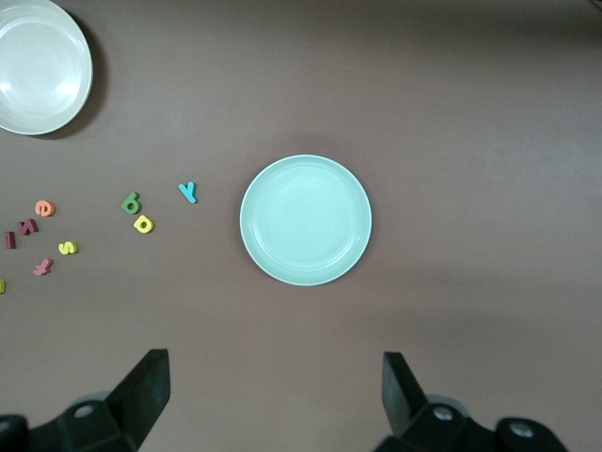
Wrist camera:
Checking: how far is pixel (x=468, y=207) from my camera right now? That's 56.8 cm.
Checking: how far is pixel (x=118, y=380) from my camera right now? That's 62.1 cm.
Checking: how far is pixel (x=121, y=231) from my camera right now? That's 58.8 cm.
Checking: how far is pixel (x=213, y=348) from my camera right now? That's 60.8 cm.
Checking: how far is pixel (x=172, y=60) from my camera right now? That's 55.3 cm.
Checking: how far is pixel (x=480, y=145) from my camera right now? That's 55.6 cm.
